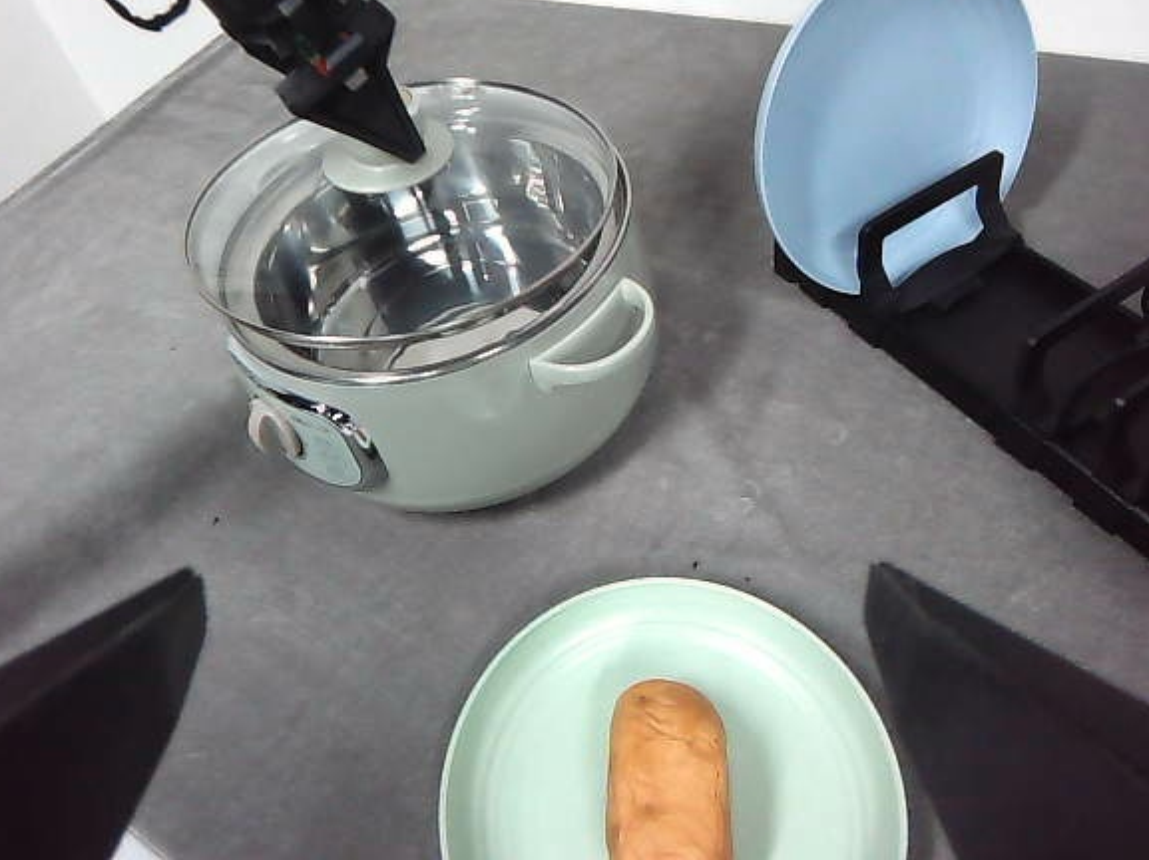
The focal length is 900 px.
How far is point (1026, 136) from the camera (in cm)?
55.9
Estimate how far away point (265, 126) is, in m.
0.88
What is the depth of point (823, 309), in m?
0.59
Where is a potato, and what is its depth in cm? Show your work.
Position in the image: (666, 775)
Edge pixels: (608, 769), (727, 769)
Span in pixels = 727 - 608 = 119 px
Actual span ≈ 4.9 cm
Depth = focal length × actual span / span in pixels = 900 × 4.9 / 119 = 37.1 cm
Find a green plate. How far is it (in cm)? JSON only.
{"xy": [518, 743], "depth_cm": 43.2}
